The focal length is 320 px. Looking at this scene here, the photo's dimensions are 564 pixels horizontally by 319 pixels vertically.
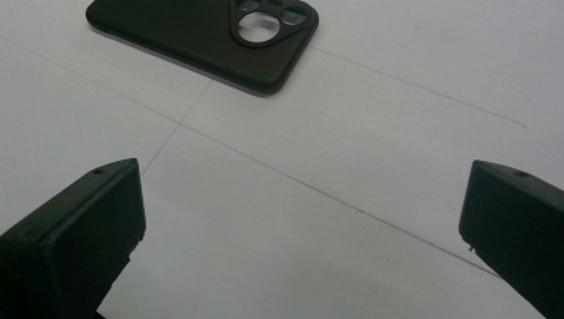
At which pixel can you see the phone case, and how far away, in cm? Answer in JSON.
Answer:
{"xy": [201, 25], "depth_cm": 22.2}

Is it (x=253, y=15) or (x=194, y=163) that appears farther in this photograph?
(x=253, y=15)

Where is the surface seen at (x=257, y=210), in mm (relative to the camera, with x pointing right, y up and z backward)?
(-14, -28, -179)

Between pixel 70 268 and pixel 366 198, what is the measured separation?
0.148 meters

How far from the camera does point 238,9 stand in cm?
22.5

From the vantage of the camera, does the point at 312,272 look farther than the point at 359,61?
No

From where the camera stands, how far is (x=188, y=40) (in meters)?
0.217

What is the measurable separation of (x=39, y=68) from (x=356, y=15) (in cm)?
23.5

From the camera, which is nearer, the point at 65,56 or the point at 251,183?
the point at 251,183

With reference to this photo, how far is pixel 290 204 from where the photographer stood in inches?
7.07

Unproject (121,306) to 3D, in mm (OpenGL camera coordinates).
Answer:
(-82, -75, -161)

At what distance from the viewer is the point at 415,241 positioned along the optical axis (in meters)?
0.170

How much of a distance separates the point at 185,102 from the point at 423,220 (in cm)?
15.9

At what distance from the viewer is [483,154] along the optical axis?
18.8 centimetres

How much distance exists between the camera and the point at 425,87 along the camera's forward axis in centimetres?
20.7

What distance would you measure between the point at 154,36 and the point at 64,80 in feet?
0.234

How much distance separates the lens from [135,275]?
0.547 ft

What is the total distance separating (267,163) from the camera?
19.0cm
